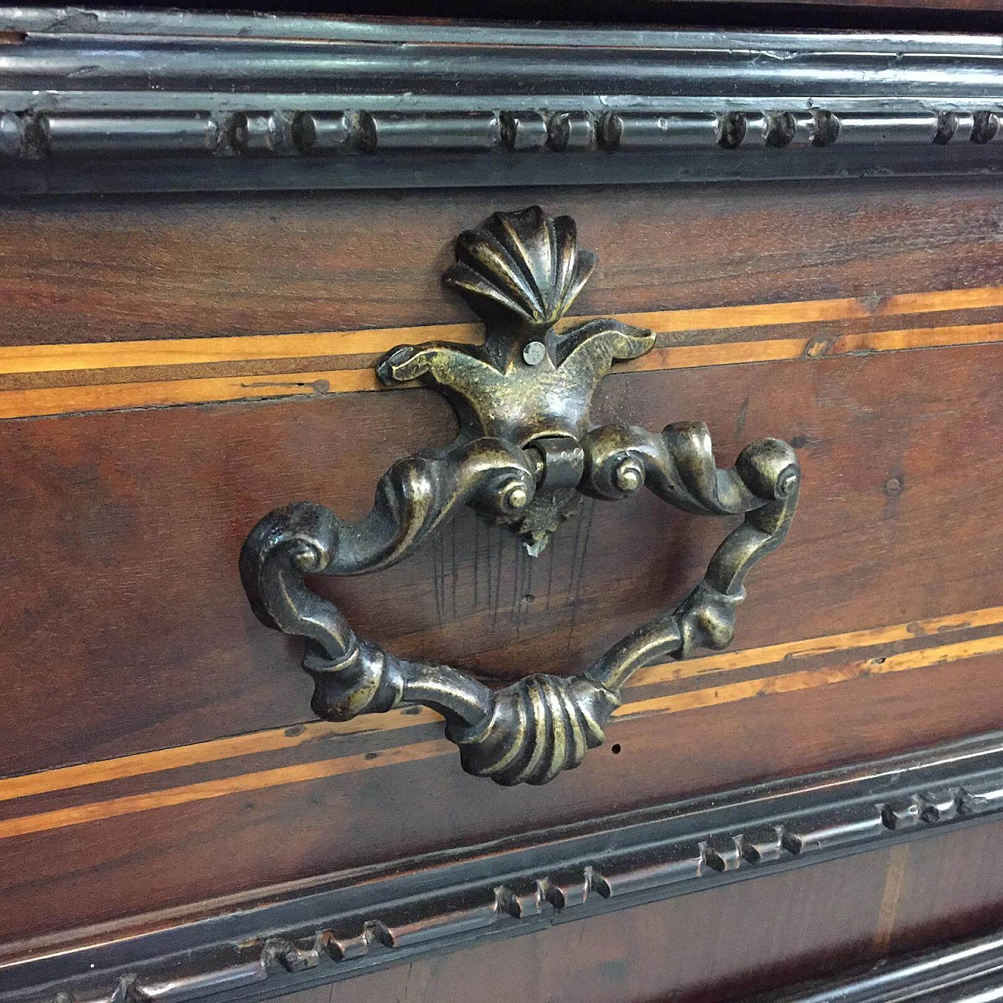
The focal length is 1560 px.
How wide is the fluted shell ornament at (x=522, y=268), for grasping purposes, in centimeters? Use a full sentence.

The physical width of the fluted shell ornament at (x=522, y=268) comes out to 3.2 centimeters.

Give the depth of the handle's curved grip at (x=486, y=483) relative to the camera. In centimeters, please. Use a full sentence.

Relative to the camera, the handle's curved grip at (x=486, y=483) sits at a depth of 32.5 centimeters.

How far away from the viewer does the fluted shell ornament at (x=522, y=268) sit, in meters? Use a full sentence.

The distance from the camera to the fluted shell ornament at (x=522, y=268) is 0.325 meters.

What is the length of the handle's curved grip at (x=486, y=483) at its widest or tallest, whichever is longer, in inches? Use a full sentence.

Tip to tip, the handle's curved grip at (x=486, y=483) measures about 4.6 inches.

